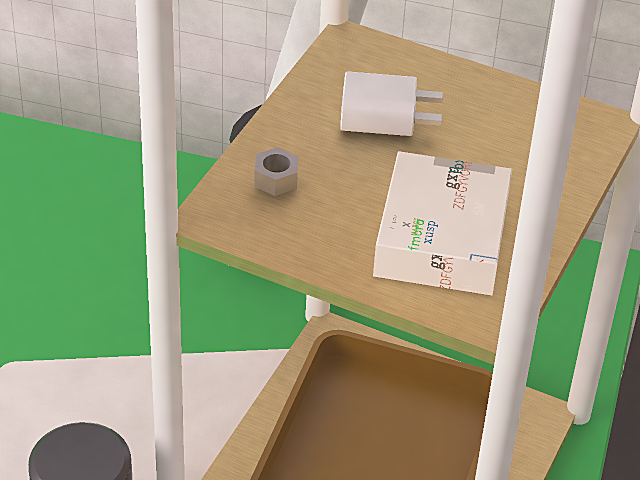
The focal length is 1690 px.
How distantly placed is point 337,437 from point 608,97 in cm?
45.9

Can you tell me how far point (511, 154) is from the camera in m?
1.06

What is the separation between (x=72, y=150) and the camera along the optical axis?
1493 mm

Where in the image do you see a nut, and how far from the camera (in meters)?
[276, 179], 1.010 meters

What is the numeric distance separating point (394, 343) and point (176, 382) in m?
0.29

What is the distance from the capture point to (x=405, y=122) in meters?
1.05

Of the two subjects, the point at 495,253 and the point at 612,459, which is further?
the point at 612,459

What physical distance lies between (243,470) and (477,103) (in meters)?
0.33

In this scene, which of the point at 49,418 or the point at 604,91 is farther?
the point at 604,91

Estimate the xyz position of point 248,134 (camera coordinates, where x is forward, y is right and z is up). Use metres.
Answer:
(1.059, -0.045, 0.066)

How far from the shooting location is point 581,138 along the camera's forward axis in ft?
3.51

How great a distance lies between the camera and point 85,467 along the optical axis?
108.6 cm

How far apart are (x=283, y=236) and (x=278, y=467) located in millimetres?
289

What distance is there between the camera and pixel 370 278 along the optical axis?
38.29 inches

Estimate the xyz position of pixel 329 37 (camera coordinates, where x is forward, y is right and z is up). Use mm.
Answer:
(1134, 6, 135)

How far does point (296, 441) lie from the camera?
1.25 metres

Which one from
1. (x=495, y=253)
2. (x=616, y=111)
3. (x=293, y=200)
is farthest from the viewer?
(x=616, y=111)

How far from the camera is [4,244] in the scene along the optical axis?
1405mm
